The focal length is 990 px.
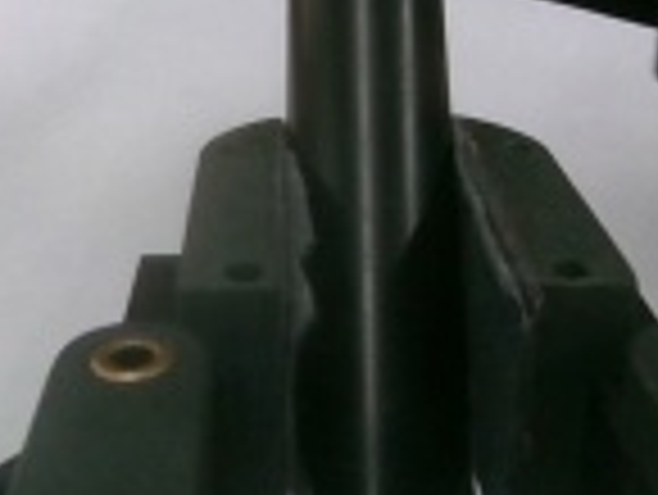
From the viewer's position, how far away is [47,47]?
1.311 feet

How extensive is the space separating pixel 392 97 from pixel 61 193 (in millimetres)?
258

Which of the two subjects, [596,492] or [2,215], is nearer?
[596,492]

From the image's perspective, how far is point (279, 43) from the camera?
0.438 meters

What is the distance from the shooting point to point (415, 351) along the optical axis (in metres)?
0.087

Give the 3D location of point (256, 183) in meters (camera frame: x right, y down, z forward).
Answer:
(-0.007, -0.006, 0.087)

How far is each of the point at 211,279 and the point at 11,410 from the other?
0.198m

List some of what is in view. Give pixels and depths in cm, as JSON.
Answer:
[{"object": "brush", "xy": [365, 161], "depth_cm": 8.7}]

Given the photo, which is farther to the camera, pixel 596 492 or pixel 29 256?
pixel 29 256

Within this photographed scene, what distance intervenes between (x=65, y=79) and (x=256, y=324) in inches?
13.10

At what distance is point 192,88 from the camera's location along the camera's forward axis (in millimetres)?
395

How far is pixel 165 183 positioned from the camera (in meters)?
0.341

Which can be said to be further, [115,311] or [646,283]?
[646,283]

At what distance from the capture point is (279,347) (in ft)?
0.244

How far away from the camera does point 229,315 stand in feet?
0.241

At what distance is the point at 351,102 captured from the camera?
87mm

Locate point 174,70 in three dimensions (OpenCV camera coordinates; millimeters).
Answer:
(-65, -74, 404)

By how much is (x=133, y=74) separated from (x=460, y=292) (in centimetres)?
32.9
